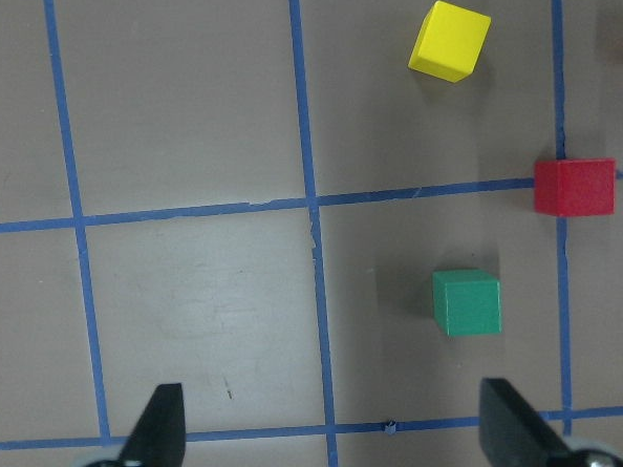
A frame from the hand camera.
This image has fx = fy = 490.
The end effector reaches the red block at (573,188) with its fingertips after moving 9.1 in to the right, 2.1 in up and 10.6 in forward.
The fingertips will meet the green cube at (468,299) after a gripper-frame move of 5.7 in to the right, 1.9 in down and 10.7 in forward.
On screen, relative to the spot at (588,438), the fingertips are higher.
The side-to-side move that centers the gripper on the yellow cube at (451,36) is 4.8 in to the right.
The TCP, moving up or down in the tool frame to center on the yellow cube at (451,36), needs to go 7.1 in up.
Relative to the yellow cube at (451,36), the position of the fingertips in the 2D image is lower.
